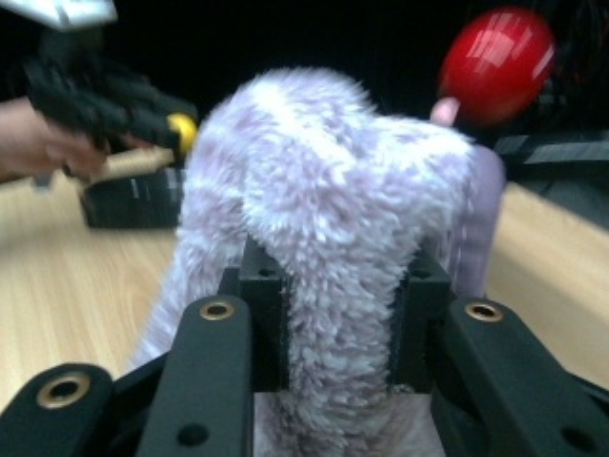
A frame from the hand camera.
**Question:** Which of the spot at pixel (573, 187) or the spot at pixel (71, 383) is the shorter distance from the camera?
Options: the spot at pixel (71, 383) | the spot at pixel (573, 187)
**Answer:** the spot at pixel (71, 383)

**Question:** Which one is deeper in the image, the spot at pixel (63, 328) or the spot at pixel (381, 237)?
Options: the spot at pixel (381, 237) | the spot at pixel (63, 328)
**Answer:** the spot at pixel (63, 328)

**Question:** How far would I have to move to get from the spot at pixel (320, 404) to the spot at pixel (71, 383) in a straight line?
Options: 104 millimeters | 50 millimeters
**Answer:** 50 millimeters

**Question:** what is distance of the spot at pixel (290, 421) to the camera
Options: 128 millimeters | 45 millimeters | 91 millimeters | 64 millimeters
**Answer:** 91 millimeters

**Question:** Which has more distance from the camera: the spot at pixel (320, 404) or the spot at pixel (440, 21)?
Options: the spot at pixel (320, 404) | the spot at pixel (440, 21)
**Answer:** the spot at pixel (440, 21)

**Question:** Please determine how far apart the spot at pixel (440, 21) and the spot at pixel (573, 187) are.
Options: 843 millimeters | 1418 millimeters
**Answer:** 843 millimeters

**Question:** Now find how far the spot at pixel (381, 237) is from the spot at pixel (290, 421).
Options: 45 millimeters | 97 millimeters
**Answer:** 45 millimeters

